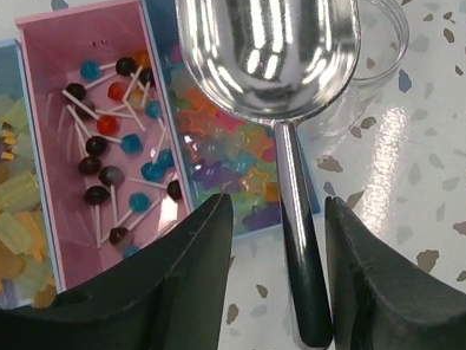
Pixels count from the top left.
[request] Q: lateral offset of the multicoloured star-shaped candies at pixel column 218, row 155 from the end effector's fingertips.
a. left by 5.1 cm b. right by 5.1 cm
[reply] a
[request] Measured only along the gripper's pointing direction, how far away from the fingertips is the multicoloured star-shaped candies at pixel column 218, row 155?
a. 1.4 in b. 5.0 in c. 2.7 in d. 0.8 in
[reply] b
